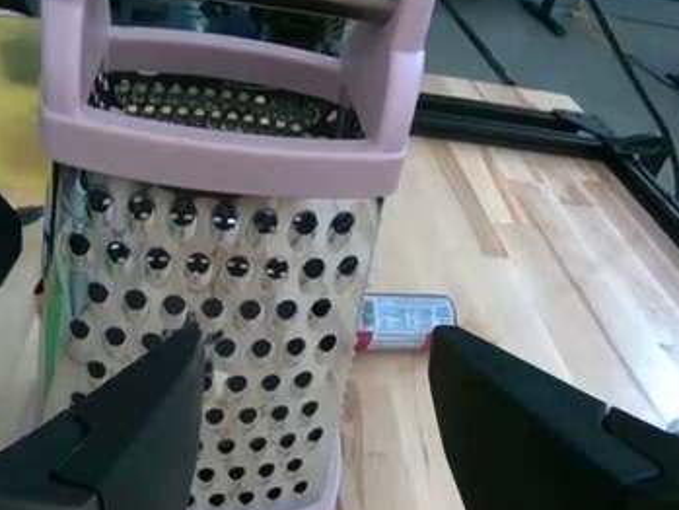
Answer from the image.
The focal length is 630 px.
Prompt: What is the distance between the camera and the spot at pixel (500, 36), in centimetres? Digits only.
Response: 400.3

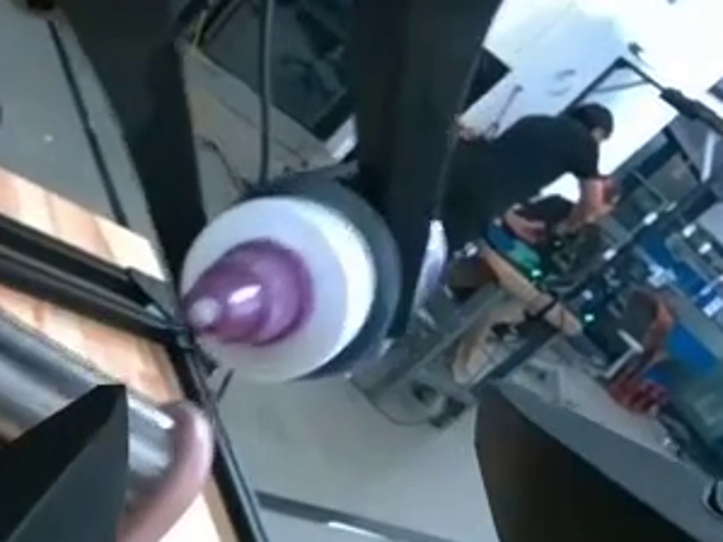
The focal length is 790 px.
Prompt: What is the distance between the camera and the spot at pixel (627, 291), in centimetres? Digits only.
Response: 453.1

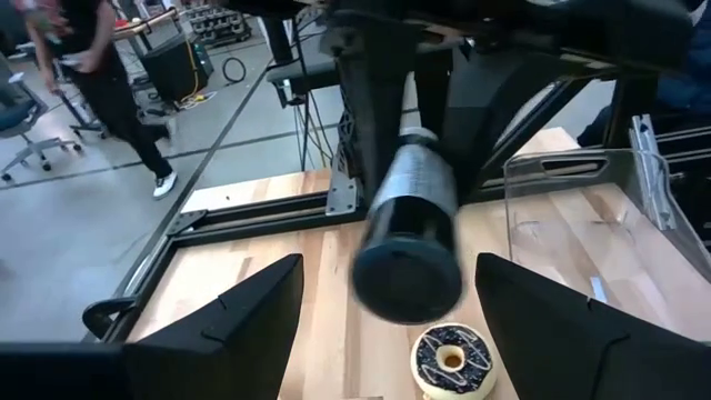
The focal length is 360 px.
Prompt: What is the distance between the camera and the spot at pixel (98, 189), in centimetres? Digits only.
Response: 290.6

